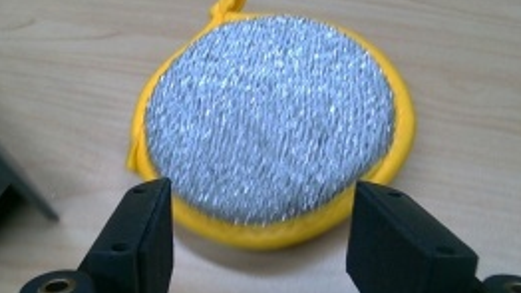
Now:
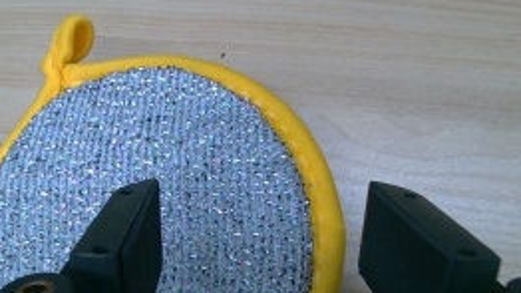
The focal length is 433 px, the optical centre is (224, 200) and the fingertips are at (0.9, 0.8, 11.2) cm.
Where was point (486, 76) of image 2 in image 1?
[517, 64]
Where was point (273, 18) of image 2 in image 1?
[365, 17]
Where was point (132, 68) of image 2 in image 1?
[278, 15]
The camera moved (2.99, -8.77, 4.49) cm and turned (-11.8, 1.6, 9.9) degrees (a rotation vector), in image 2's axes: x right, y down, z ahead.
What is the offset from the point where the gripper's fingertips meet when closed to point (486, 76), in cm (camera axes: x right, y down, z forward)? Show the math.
Match in image 1: (517, 64)
Lens distortion: small
Corrected for the turn = (517, 64) rotated by (11.8, -1.6, -9.9) degrees = (491, -92)
Shift in y = -92 - 76 = -168 px
Pixels from centre = -92 - 200 = -292 px
Depth = (focal length × move down - pixels from centre × move ahead) / shift = (433 × (-8.77) - (-292) × 4.49) / (-168) = (-3797.41 - (-1311.08)) / (-168) = -2486.33 / (-168) = 14.8 cm
Right of the camera = (x - centre x) × depth / focal length = (486 - 224) × 14.8 / 433 = 9.0 cm
Down from the camera = (y - centre y) × depth / focal length = (76 - 200) × 14.8 / 433 = -4.2 cm
Offset = (right, down, depth) - fingertips = (9.0, -4.2, 14.8) - (0.9, 0.8, 11.2) = (8.1, -5.0, 3.6) cm
Between the fingers? no
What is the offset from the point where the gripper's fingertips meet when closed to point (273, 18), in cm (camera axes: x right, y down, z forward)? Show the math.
Match in image 1: (365, 17)
Lens distortion: small
Corrected for the turn = (365, 17) rotated by (11.8, -1.6, -9.9) degrees = (323, -122)
Shift in y = -122 - 18 = -140 px
Pixels from centre = -122 - 200 = -322 px
Depth = (focal length × move down - pixels from centre × move ahead) / shift = (433 × (-8.77) - (-322) × 4.49) / (-140) = (-3797.41 - (-1445.78)) / (-140) = -2351.63 / (-140) = 16.8 cm
Right of the camera = (x - centre x) × depth / focal length = (273 - 224) × 16.8 / 433 = 1.9 cm
Down from the camera = (y - centre y) × depth / focal length = (18 - 200) × 16.8 / 433 = -7.1 cm
Offset = (right, down, depth) - fingertips = (1.9, -7.1, 16.8) - (0.9, 0.8, 11.2) = (1.0, -7.9, 5.6) cm
Between the fingers? no
